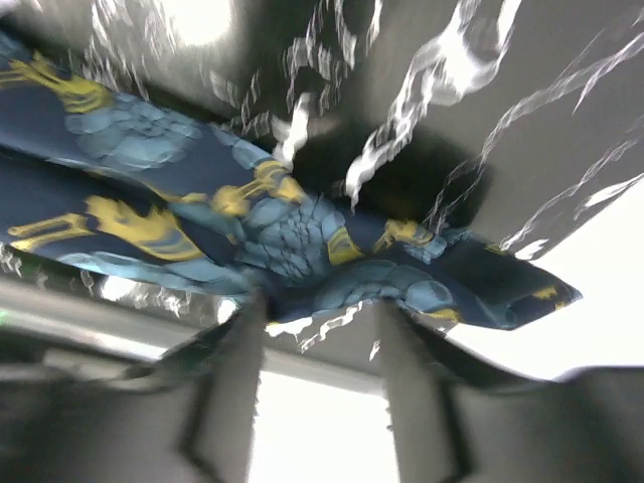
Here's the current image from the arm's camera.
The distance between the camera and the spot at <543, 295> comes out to 15 centimeters.
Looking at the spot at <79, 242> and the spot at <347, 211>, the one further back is the spot at <347, 211>.
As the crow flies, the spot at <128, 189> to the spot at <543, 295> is 16 centimeters.
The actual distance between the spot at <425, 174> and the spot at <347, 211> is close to 4 centimeters.
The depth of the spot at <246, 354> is 11 centimeters.
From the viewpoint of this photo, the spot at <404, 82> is 14 centimeters away.
